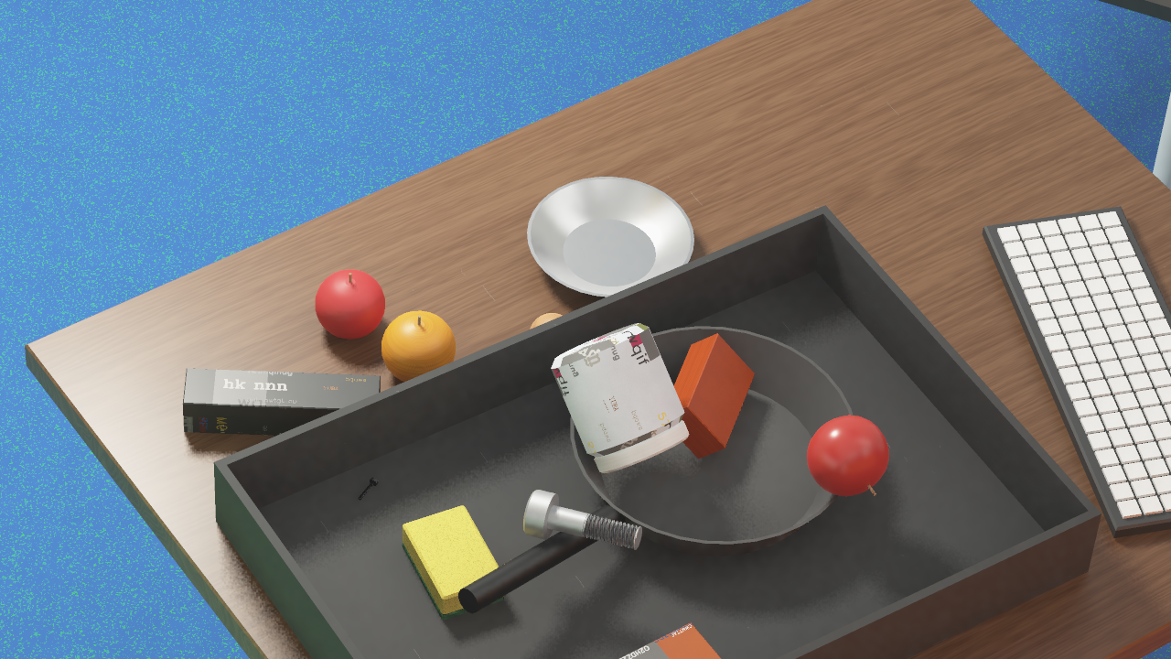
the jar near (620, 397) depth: 3.1 m.
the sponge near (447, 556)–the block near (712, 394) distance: 0.3 m.
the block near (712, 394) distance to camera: 3.2 m.
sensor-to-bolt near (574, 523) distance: 3.1 m.
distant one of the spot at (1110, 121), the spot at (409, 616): The spot at (1110, 121).
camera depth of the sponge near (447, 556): 3.1 m.
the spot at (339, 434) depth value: 3.2 m.
